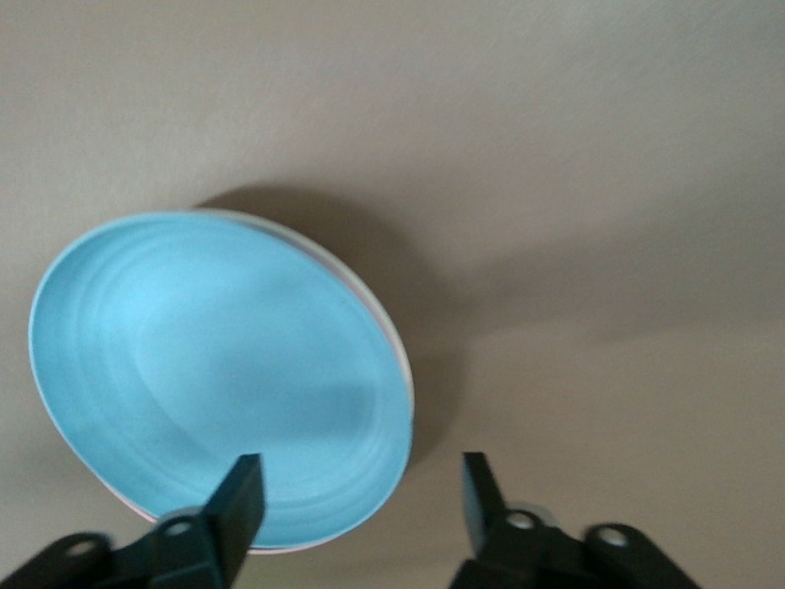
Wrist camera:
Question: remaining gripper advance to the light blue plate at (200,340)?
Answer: 9.8 cm

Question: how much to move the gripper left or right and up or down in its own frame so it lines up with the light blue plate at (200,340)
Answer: 9.4 cm to the left, then 2.5 cm up

